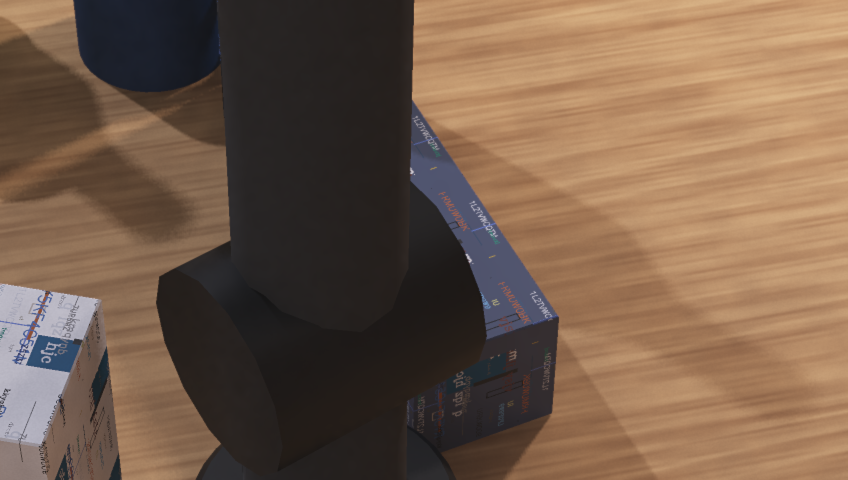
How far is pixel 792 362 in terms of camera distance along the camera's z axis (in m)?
1.240

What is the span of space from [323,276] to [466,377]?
20.5cm

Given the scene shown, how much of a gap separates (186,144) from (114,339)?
0.453 ft

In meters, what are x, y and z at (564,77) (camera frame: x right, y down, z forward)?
(0.075, -0.087, 1.379)

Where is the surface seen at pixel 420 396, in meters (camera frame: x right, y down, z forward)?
(-0.002, 0.070, 1.162)

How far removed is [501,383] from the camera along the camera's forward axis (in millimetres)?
1182

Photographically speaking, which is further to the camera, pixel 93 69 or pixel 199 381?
pixel 93 69

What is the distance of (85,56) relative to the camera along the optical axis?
1.374 m

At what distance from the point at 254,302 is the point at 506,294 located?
0.685ft

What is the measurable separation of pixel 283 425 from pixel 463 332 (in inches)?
3.40

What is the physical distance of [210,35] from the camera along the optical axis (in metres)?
1.360

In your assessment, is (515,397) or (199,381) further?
(515,397)

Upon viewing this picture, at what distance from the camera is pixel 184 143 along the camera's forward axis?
1.340 meters

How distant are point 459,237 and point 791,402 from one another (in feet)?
0.580

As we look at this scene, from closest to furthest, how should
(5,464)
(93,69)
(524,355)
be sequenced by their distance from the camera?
(5,464)
(524,355)
(93,69)

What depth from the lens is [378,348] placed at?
100.9 cm

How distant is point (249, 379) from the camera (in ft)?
3.279

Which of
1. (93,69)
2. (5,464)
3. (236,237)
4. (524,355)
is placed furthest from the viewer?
(93,69)

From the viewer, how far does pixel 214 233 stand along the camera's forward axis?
4.249 feet

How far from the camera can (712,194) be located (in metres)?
1.319

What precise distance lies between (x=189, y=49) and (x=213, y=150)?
5.8cm

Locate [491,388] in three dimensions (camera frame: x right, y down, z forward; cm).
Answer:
(3.1, 6.8, 118.1)
